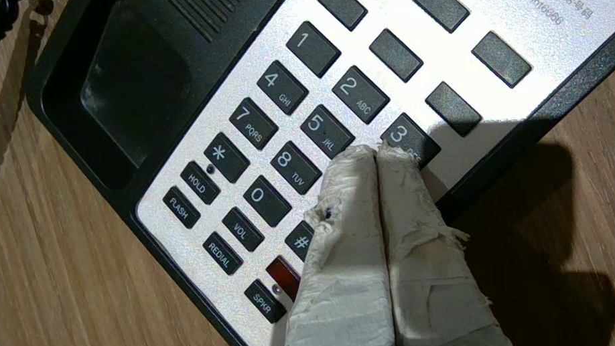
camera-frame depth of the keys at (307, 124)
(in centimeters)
About 13.5 centimeters.
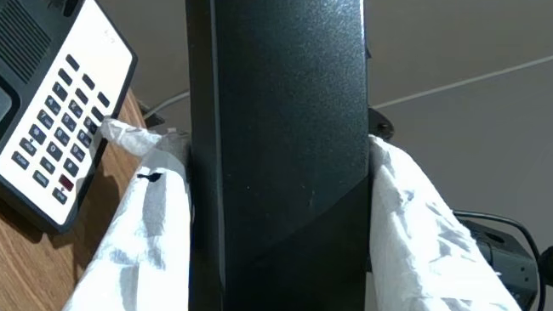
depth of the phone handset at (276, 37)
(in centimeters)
About 10.0 centimeters.
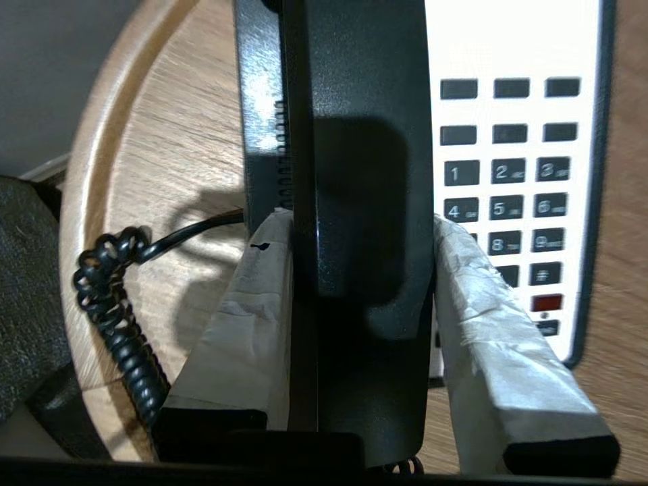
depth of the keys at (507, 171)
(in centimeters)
About 16.9 centimeters.
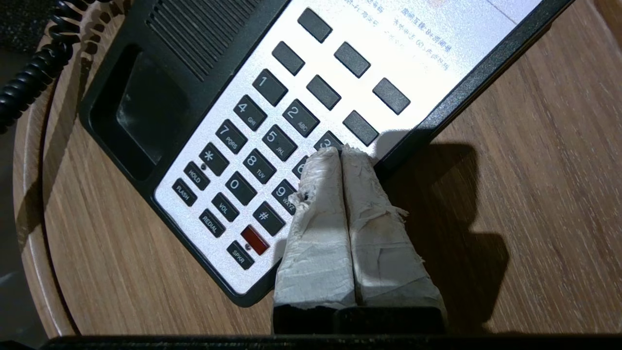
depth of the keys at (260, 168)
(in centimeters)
About 15.2 centimeters.
